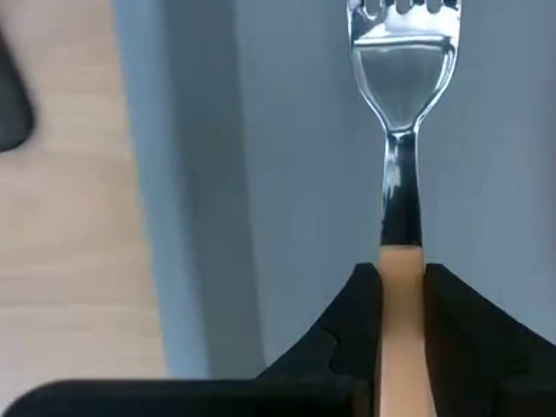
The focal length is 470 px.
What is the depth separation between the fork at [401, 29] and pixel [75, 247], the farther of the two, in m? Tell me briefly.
The gap is 0.029 meters.

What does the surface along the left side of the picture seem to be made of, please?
Light-coloured wood

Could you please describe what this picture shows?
A black gripper is at the handle of a metal fork with a tan or light orange handle, above a grey-blue tray-like surface beside a light wooden-looking surface.

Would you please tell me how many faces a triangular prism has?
A triangular prism has five faces.

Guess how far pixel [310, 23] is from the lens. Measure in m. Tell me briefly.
0.111 meters from the camera.

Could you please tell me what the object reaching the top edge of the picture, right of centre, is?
It is a fork.

